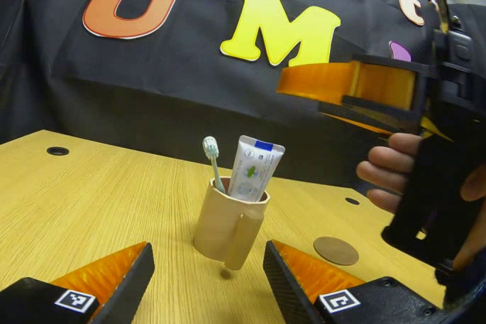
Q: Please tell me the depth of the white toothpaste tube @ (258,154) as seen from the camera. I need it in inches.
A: 8.4 in
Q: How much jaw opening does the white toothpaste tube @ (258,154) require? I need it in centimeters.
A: 3.9 cm
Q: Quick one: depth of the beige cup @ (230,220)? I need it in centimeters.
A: 22.7 cm
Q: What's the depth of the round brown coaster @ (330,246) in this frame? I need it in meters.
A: 0.305 m
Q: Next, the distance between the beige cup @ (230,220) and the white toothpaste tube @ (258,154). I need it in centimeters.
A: 8.4 cm
